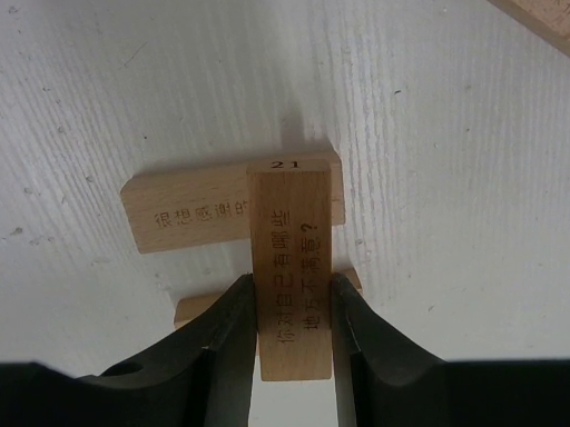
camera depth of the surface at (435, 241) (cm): 17.8
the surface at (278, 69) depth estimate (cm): 14.7
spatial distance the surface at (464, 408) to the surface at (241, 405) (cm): 8.3
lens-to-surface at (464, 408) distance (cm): 3.0
